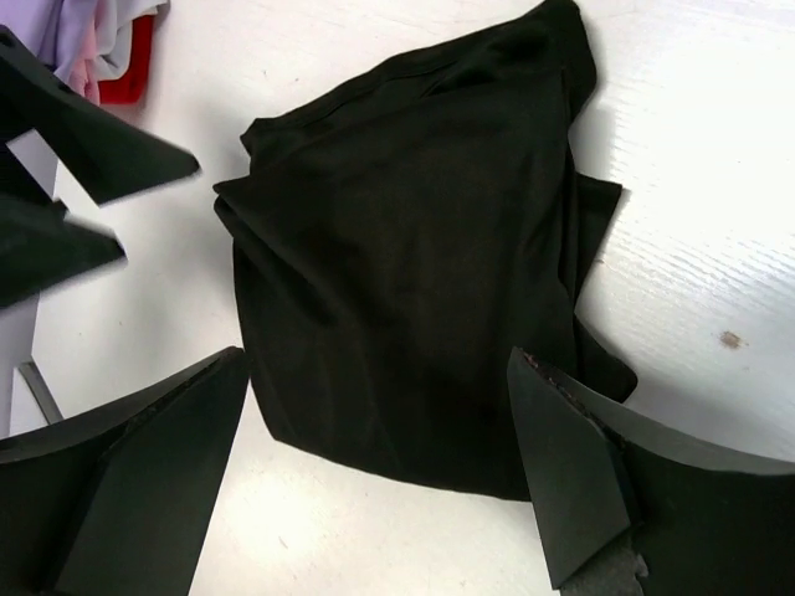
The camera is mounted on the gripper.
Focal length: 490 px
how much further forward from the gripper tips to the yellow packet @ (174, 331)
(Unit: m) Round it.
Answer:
This photo doesn't show any yellow packet.
Where along the depth axis is the black t-shirt @ (410, 286), counting from the camera (m)? Round it.
Answer:
0.23 meters
